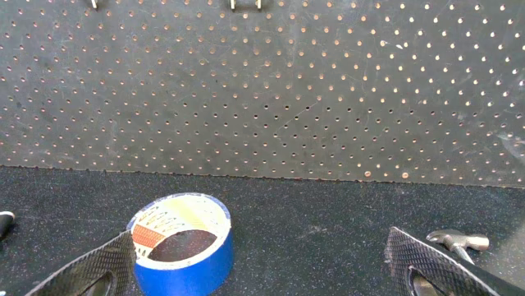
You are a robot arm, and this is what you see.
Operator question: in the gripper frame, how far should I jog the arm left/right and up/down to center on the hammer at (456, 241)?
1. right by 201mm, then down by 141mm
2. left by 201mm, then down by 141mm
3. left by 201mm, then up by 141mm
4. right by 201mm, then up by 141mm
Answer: 1
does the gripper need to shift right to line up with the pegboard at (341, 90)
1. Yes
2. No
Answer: 1
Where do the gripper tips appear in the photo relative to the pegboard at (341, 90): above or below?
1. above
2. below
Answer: 2
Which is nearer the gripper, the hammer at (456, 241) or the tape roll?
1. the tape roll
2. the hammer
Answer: 1
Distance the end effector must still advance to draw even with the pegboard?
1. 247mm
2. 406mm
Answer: 1
